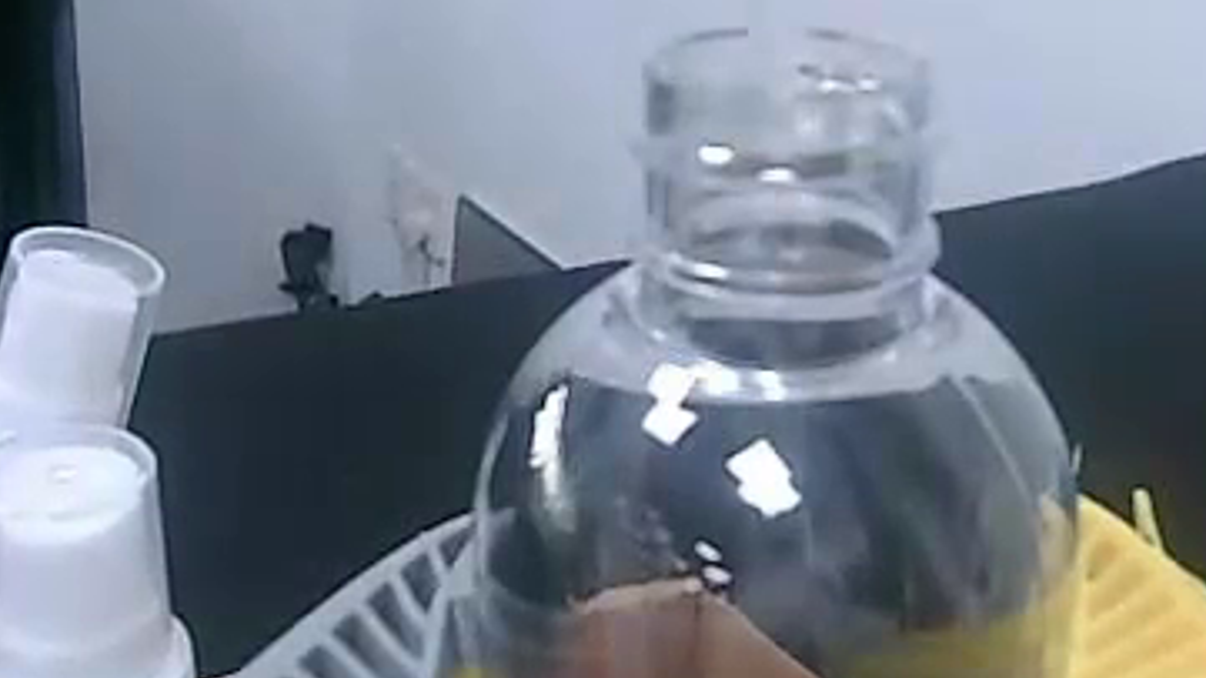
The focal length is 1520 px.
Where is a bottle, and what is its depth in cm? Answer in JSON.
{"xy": [763, 626], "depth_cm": 9.9}
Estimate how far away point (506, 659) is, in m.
0.107
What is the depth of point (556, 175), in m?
1.355
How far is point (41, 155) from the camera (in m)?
1.430
